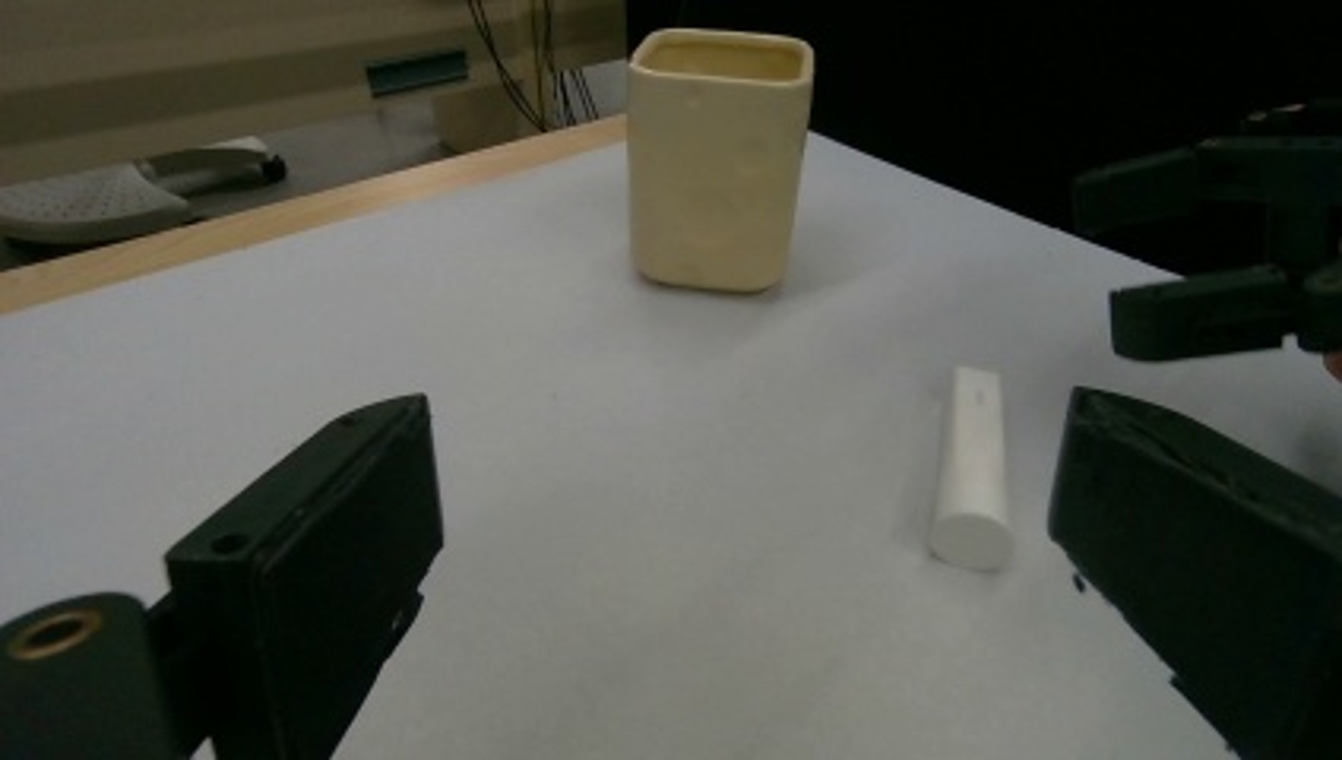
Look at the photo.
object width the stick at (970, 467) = 0.022 meters.
